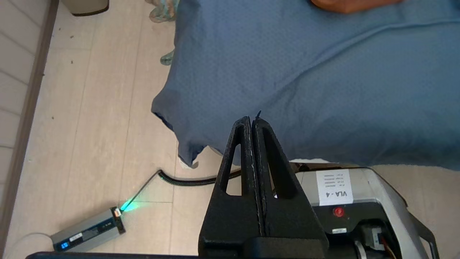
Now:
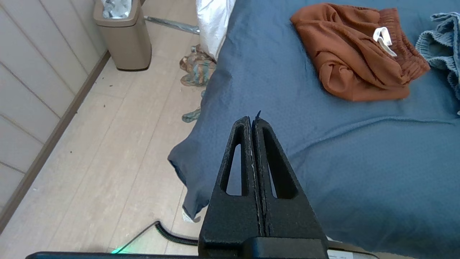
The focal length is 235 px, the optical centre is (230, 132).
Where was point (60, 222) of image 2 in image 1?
[66, 187]
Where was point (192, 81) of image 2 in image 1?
[163, 16]
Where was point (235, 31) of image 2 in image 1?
out of view
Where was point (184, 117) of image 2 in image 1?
[162, 60]
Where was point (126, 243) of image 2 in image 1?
[135, 194]
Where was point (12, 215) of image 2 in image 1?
[18, 188]
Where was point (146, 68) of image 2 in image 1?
[106, 8]
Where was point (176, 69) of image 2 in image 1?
[141, 3]
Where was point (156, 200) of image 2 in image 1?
[153, 150]
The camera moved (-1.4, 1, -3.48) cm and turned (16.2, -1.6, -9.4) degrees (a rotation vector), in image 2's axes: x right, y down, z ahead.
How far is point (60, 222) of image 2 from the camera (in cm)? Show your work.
Match in image 1: (66, 187)
Lens distortion: small
With the camera's turn undone = (66, 187) rotated by (-16.2, 1.6, 9.4) degrees = (48, 231)
Shift in x = 48 − 60 = -12 px
Pixels from centre = 48 − 230 = -182 px
Depth = (focal length × move right − pixels from centre × move ahead) / shift = (235 × (-1.4) − (-182) × (-3.48)) / (-12) = (-329 − 633.36) / (-12) = -962.36 / (-12) = 80.2 cm
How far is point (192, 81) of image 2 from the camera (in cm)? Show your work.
Match in image 1: (163, 16)
Lens distortion: small
With the camera's turn undone = (163, 16) rotated by (-16.2, 1.6, 9.4) degrees = (189, 83)
Shift in x = 189 − 192 = -3 px, too small to triangulate
Estimated depth ≈ 113.6 cm
